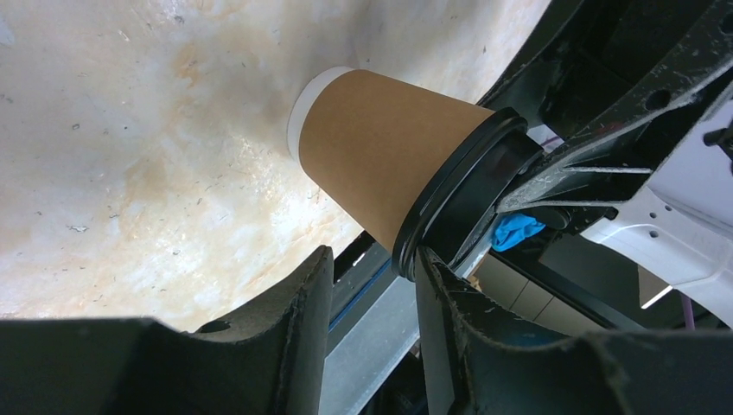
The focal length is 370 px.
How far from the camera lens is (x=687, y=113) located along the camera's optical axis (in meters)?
0.164

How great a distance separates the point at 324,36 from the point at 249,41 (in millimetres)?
42

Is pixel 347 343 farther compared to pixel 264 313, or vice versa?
pixel 347 343

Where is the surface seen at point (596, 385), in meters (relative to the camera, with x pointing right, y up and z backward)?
(0.020, -0.016, -0.033)

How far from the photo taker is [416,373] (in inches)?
39.99

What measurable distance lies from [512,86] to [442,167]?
0.312ft

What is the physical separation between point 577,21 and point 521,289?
450.3 centimetres

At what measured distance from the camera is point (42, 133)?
0.112m

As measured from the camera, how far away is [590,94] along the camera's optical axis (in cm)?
20.8

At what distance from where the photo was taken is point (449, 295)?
0.093 m

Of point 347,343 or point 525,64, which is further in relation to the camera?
point 347,343

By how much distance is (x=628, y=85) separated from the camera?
190 millimetres

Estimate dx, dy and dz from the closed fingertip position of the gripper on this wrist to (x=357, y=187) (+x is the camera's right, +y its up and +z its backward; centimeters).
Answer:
(-0.6, 2.8, -1.0)

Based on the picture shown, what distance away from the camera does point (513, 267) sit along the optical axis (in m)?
4.232

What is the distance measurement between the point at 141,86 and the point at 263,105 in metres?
0.054

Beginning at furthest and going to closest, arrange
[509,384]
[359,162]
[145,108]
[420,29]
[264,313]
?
[420,29], [359,162], [145,108], [264,313], [509,384]

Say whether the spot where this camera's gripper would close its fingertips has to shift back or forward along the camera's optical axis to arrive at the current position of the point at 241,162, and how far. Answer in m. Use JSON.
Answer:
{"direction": "forward", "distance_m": 0.031}

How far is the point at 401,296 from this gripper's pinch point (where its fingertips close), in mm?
405

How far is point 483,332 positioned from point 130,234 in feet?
0.487

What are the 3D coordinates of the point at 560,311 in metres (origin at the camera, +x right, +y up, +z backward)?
(2.084, -1.154, -4.115)

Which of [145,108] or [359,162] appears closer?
[145,108]

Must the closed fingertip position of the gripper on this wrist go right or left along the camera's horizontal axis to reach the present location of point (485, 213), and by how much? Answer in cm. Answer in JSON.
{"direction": "right", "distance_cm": 4.1}

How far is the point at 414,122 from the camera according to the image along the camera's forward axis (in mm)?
151

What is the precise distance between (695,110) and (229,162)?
0.209m

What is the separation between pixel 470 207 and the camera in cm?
13.6

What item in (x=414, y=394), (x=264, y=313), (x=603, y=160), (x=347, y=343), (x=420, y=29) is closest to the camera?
(x=264, y=313)

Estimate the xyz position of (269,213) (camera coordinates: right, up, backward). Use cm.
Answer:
(-6.0, -0.3, -21.7)
